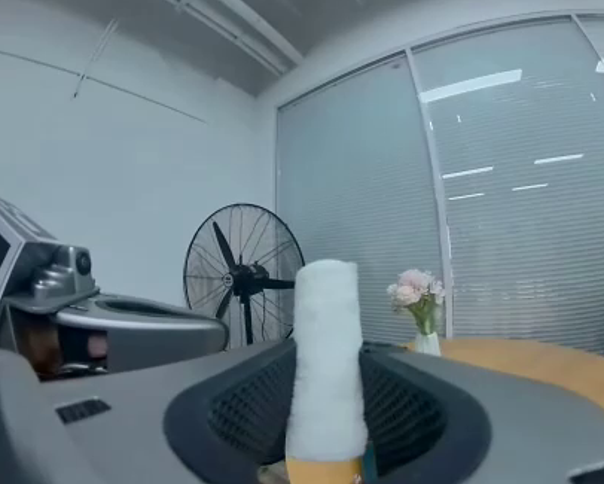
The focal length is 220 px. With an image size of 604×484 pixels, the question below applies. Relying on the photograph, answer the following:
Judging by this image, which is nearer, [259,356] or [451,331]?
[259,356]

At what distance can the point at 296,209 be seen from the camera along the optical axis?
1.574 metres

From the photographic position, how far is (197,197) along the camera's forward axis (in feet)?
4.822

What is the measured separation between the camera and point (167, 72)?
1.327m

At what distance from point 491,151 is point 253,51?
1914 millimetres

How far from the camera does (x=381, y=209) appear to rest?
46.30 inches

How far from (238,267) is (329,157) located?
0.897 metres

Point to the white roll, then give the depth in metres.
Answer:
[328,314], 0.110 metres

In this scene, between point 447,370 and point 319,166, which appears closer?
point 447,370

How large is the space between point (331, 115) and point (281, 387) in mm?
1649

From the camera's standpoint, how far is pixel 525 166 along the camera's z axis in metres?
0.706

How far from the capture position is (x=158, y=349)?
0.114m

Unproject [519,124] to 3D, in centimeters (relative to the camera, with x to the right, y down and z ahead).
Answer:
(103.8, -56.6, 70.9)

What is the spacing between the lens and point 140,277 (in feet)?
3.807

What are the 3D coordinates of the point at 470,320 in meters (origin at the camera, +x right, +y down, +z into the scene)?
(0.772, 0.378, 0.846)

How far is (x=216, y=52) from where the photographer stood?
1.661m

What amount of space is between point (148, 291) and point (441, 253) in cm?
159.6

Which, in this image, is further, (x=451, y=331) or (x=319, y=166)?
(x=319, y=166)
